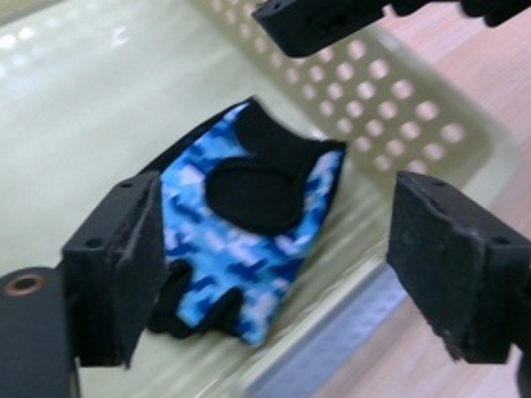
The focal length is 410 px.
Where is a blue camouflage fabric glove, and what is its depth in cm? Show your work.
Location: (251, 175)
Edge pixels: (169, 332), (271, 120)
Apparent span = √((271 − 169)² + (332 − 120)²) = 235 px
Physical span ≈ 11.6 cm
Depth = focal length × physical span ÷ apparent span = 410 × 11.6 ÷ 235 = 20.2 cm
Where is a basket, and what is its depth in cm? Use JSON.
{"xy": [44, 55], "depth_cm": 26.2}
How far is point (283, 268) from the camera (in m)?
0.188
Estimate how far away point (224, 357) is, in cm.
19.2
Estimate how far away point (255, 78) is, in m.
0.271
